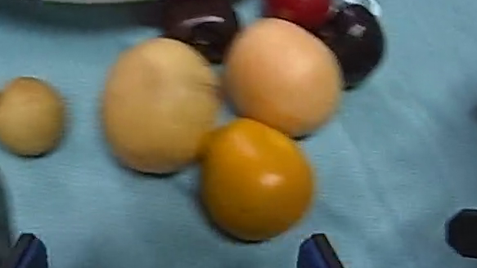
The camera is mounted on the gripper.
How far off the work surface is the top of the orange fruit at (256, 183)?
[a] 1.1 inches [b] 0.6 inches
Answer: a
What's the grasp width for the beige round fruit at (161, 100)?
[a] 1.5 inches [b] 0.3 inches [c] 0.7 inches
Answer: a
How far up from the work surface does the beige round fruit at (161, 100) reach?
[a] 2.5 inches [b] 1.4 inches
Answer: b
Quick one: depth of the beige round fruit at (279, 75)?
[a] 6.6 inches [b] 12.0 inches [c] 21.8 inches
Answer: a
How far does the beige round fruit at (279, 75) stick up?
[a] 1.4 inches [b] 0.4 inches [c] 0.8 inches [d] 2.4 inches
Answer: a
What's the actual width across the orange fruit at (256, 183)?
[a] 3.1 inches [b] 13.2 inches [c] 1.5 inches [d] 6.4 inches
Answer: c
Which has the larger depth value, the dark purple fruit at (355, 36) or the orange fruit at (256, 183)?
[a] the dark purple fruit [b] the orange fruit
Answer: a
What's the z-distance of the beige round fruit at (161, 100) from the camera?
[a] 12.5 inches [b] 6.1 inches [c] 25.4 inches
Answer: b
